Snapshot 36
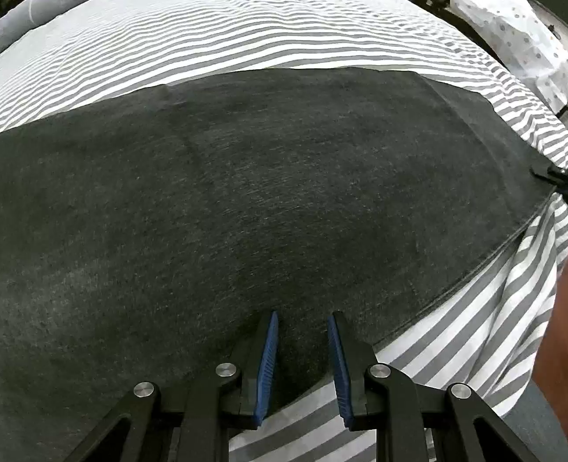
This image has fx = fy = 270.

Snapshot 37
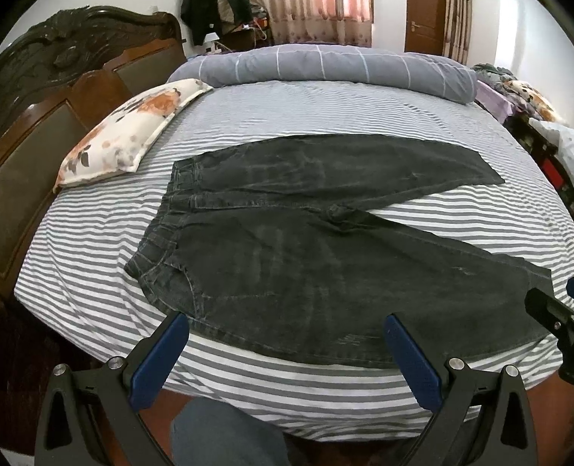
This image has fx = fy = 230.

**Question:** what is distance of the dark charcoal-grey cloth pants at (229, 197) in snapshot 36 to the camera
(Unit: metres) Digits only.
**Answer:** 0.133

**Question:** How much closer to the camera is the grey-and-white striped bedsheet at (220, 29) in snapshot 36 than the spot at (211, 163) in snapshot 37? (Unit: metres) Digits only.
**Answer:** 0.238

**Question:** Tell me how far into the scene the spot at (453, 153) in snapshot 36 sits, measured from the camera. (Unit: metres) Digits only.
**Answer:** 0.175

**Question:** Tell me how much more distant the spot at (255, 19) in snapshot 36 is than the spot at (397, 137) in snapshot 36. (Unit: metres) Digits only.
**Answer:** 0.075

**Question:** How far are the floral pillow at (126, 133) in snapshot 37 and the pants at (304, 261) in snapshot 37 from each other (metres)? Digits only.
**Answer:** 0.569

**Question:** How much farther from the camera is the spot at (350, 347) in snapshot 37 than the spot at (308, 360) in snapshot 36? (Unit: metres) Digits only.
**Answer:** 0.137

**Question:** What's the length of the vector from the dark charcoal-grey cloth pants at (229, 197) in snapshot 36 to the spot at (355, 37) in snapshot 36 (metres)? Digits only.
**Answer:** 0.266

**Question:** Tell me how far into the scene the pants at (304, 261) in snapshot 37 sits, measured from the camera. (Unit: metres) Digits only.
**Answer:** 0.317

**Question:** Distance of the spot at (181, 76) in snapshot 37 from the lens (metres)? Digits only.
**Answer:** 0.850

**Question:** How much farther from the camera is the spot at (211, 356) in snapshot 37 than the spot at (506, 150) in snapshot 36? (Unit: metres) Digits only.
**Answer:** 0.056

